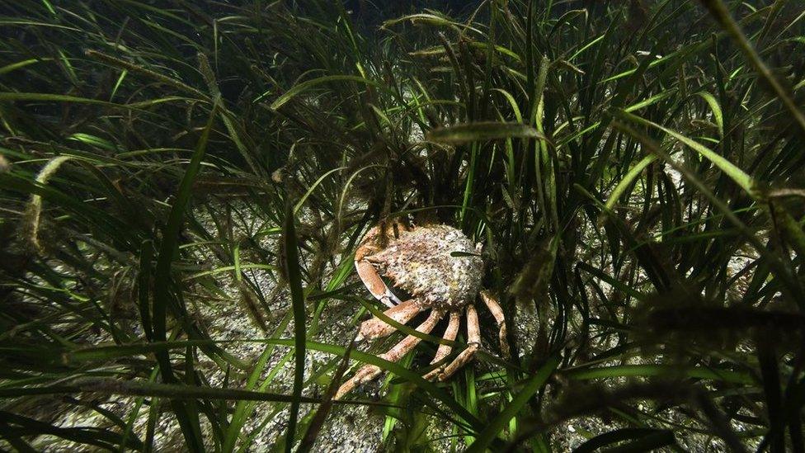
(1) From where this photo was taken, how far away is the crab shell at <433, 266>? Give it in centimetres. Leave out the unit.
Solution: 49.8
